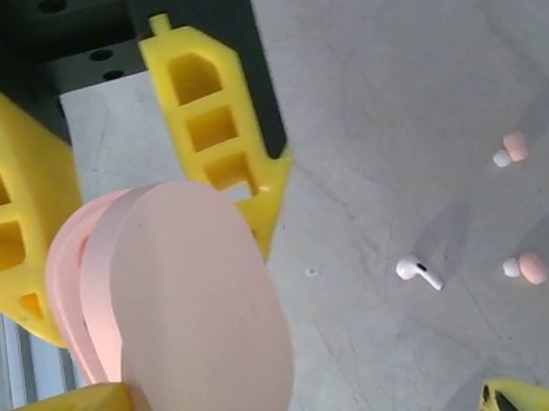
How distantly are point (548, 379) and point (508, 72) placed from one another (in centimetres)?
21.9

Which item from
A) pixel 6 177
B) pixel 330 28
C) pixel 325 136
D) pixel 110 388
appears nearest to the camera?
pixel 110 388

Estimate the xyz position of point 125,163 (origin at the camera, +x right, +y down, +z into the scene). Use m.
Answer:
(-0.116, -0.033, 0.430)

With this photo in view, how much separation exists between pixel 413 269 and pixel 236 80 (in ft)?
0.884

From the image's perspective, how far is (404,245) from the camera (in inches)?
14.72

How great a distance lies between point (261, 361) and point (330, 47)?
358 mm

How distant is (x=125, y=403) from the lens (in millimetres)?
90

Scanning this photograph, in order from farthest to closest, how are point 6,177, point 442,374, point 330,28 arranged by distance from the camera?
point 330,28 → point 442,374 → point 6,177

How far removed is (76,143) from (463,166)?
301mm

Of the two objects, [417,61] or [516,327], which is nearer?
[516,327]

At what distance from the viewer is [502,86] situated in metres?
0.396

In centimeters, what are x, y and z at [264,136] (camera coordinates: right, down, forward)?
(-0.2, -1.6, 12.2)

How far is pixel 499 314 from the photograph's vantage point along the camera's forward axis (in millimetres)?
349

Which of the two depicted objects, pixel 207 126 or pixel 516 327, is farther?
pixel 516 327

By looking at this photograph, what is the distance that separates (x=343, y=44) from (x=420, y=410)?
275mm

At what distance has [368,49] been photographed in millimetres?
425

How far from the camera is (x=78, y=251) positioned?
11.4 cm

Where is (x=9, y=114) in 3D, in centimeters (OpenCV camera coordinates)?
(-5.8, -2.0, 12.1)

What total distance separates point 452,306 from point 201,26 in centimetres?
29.4

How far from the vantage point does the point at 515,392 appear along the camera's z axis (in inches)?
3.16

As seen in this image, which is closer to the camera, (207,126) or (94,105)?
(207,126)

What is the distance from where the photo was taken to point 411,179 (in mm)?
387

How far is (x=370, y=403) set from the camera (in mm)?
347
